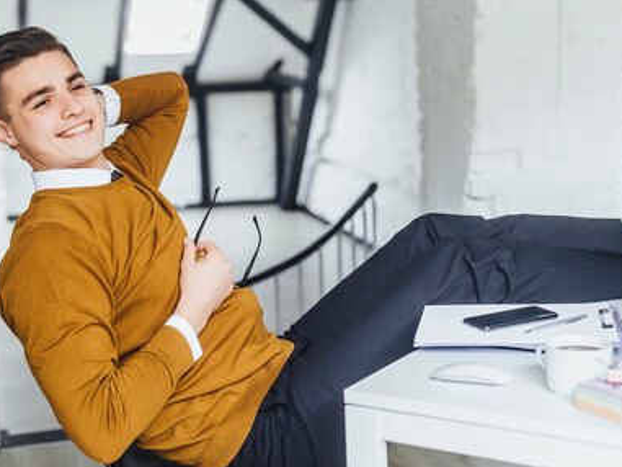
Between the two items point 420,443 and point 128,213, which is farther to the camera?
point 128,213

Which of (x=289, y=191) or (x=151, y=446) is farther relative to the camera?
(x=289, y=191)

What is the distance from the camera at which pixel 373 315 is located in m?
1.75

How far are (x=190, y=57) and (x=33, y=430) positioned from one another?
19.9ft

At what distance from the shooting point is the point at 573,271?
1.99 m

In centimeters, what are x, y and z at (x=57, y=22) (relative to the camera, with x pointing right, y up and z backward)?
(-187, 157, -806)

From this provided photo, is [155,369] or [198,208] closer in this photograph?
[155,369]

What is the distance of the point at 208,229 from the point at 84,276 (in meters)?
7.29

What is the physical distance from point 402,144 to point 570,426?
583 cm

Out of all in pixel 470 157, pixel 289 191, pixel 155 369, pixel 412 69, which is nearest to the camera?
pixel 155 369

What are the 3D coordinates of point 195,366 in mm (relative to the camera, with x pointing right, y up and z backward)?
(-180, -206, -1691)

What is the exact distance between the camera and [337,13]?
821 cm

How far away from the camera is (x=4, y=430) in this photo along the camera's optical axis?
3.28m

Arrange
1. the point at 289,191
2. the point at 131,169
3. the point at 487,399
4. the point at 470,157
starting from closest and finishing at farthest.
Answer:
the point at 487,399 → the point at 131,169 → the point at 470,157 → the point at 289,191

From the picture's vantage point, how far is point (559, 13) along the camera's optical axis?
3239 mm

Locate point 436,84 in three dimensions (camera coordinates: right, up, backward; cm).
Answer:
(40, 48, -345)

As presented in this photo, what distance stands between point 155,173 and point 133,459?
0.63 meters

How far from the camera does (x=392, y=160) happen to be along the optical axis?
23.3 ft

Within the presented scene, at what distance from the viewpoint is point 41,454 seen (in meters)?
3.07

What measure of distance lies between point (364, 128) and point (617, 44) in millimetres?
4437

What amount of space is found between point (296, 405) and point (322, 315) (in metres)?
0.36

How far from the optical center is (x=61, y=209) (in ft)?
5.32

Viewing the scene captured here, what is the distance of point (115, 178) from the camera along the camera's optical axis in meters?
1.77
